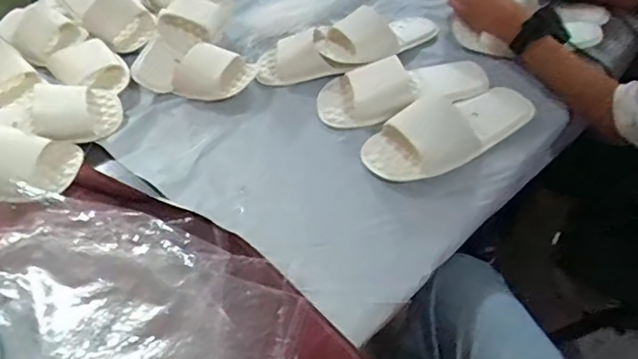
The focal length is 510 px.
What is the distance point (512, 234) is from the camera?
0.90 metres

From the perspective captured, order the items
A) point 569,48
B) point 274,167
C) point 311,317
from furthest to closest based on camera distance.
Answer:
point 569,48 > point 274,167 > point 311,317

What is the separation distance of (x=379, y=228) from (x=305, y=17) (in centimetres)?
43.7

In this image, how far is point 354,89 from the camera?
0.76 meters

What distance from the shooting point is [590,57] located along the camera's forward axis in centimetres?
79.8

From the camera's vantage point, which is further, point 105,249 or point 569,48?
point 569,48

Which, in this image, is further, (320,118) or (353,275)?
(320,118)

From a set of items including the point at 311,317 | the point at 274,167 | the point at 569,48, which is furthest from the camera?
the point at 569,48

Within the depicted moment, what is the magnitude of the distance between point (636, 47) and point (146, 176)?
82.6cm

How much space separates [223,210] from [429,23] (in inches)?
18.58

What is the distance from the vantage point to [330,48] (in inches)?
31.98

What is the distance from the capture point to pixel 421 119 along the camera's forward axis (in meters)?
0.71

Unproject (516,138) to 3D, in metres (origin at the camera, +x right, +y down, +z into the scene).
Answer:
(0.287, -0.059, 0.734)

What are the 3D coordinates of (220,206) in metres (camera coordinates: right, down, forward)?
(-0.132, 0.037, 0.681)

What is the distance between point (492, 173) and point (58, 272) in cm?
57.8

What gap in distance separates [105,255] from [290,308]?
236 mm

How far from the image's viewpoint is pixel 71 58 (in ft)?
2.64

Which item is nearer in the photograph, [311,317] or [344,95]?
[311,317]

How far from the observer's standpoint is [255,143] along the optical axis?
738 mm

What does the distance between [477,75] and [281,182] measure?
0.35 meters

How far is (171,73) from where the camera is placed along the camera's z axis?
2.645 ft

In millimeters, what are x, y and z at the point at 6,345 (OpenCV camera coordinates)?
(-342, 182, 553)

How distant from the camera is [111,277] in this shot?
1.978 ft
